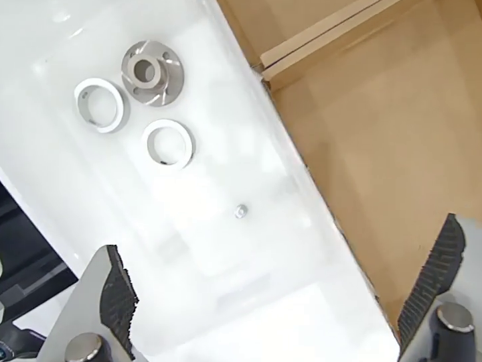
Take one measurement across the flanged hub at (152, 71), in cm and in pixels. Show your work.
Real size ≈ 5.6 cm
Edges: (152, 40), (152, 106)
Size in the image = 106 - 40 = 66 px
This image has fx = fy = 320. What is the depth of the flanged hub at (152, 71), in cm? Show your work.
Depth = focal length × real size / size in the image = 320 × 5.6 / 66 = 27.2 cm
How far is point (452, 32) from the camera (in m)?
0.283
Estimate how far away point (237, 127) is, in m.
0.311
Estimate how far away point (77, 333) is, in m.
0.085
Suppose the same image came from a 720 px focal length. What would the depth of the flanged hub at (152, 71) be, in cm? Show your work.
Depth = focal length × real size / size in the image = 720 × 5.6 / 66 = 61.1 cm
